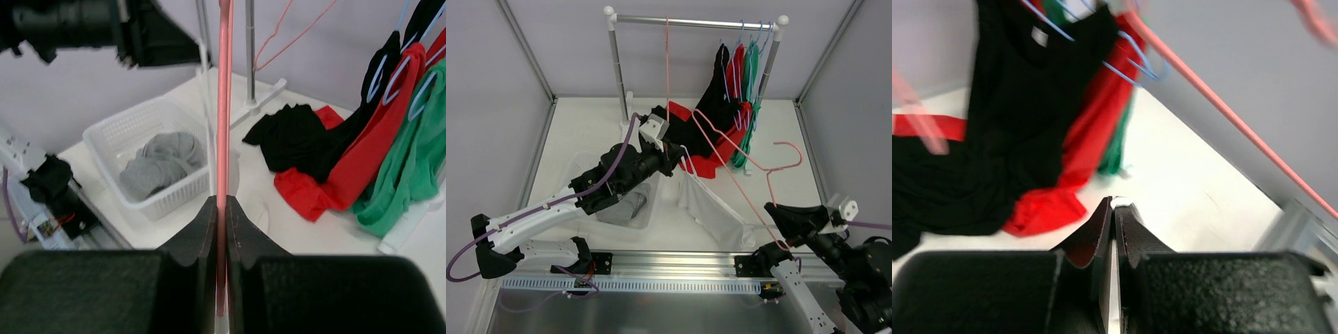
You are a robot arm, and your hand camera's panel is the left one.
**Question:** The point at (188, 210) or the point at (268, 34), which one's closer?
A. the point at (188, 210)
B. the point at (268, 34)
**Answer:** A

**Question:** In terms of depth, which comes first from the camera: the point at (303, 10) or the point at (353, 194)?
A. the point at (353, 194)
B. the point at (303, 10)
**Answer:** A

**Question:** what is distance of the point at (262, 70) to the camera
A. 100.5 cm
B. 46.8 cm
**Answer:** A

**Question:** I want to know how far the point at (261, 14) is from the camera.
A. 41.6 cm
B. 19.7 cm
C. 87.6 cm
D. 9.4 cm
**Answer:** C

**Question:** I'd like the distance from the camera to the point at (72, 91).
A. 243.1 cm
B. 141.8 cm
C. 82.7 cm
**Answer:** C

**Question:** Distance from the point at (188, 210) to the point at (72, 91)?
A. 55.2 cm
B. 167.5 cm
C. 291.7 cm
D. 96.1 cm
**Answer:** A

